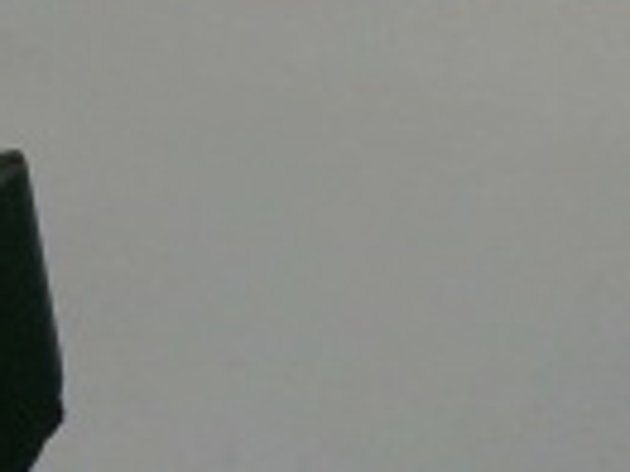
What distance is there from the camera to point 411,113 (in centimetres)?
34.6

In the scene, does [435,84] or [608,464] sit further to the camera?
[435,84]

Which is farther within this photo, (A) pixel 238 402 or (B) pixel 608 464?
(A) pixel 238 402

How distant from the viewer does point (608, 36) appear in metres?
0.377

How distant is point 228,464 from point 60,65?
256 mm

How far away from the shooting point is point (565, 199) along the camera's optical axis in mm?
282

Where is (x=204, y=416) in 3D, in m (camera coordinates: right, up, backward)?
(-0.022, -0.038, -0.232)

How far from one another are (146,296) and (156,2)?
0.797 feet

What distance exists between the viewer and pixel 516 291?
0.250m

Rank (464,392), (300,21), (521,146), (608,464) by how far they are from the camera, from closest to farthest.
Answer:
(608,464), (464,392), (521,146), (300,21)

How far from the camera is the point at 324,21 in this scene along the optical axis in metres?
0.436

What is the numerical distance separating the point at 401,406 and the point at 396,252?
0.061 metres

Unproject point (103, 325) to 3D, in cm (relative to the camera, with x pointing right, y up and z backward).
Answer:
(-5.0, -2.2, -26.9)

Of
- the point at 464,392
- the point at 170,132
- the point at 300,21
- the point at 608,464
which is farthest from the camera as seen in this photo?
the point at 300,21

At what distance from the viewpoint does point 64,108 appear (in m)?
0.392

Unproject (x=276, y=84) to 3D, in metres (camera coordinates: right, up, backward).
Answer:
(-0.012, 0.055, -0.386)

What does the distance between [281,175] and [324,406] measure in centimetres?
11.0

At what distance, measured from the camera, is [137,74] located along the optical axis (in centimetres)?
41.1

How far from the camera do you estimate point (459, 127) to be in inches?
13.03

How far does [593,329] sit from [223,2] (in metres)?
0.291

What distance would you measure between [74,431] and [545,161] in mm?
150

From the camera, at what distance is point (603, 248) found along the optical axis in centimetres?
25.9

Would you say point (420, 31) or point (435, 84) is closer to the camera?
point (435, 84)
